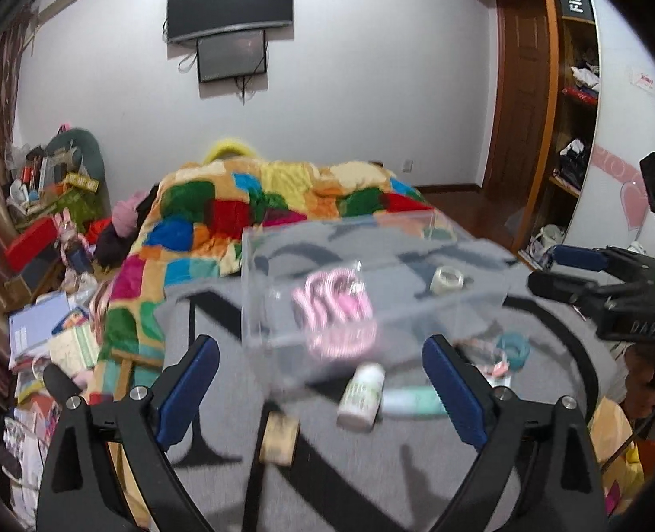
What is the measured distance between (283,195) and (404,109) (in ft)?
4.67

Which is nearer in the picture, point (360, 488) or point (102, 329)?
point (360, 488)

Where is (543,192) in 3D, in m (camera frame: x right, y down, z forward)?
(1.198, -0.405, 1.064)

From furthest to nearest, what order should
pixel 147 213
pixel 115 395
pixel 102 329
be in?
pixel 147 213 → pixel 102 329 → pixel 115 395

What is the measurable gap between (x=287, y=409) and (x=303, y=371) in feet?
0.12

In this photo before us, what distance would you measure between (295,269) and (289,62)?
1.55m

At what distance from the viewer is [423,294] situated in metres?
0.31

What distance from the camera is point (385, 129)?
171.7 cm

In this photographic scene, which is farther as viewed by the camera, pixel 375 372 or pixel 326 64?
pixel 326 64

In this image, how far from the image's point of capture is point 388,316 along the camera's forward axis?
0.19 metres

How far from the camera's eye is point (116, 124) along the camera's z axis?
107.3 cm

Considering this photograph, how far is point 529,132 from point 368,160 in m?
1.38

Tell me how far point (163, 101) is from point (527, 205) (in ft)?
7.19

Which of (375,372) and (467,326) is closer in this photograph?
(375,372)

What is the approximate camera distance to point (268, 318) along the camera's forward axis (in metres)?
0.28

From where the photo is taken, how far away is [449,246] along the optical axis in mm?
322

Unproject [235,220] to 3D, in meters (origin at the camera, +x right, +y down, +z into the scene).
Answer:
(-0.251, -0.125, 0.689)

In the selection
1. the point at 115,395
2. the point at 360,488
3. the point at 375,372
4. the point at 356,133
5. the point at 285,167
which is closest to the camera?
the point at 360,488

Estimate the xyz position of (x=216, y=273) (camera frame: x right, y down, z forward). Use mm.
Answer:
(-242, 16, 547)

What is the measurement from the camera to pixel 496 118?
171.2 centimetres

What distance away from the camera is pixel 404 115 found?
1681 mm

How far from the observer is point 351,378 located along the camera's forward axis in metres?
0.22

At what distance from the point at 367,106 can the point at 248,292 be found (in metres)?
1.80
